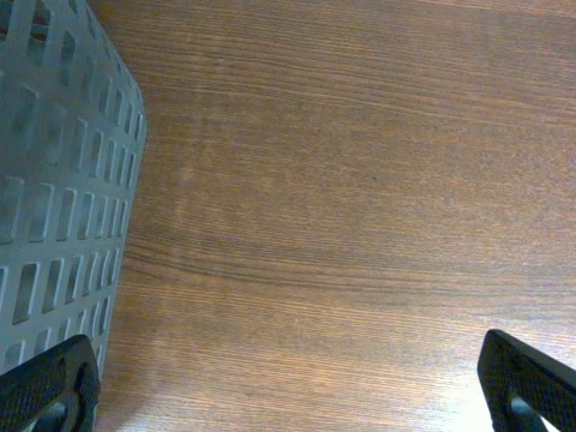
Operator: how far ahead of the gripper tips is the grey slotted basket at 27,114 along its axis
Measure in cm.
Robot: around 10.9 centimetres
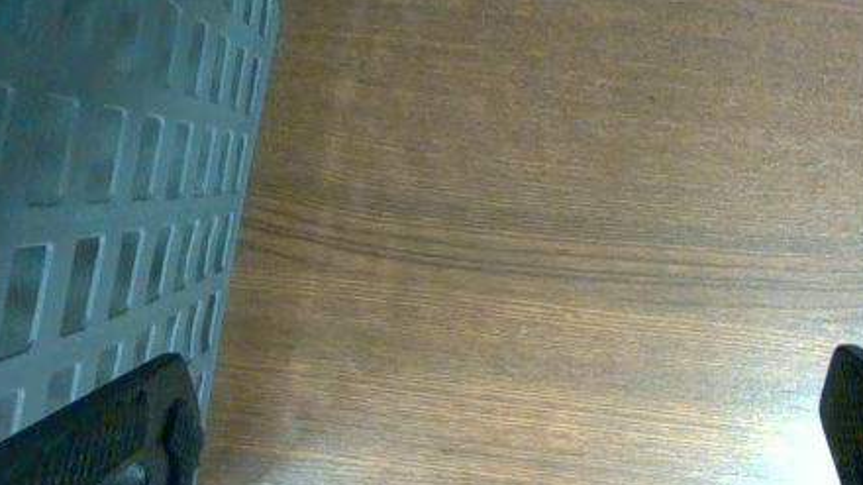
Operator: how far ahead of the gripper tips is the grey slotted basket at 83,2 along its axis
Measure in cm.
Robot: around 10.7 centimetres
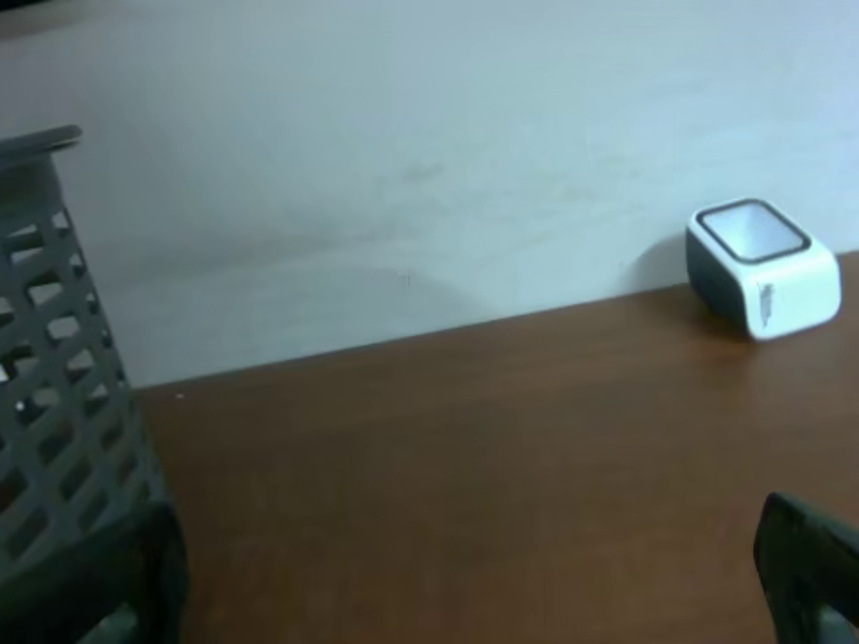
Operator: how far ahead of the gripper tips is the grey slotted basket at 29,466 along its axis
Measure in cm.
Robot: around 14.9 centimetres
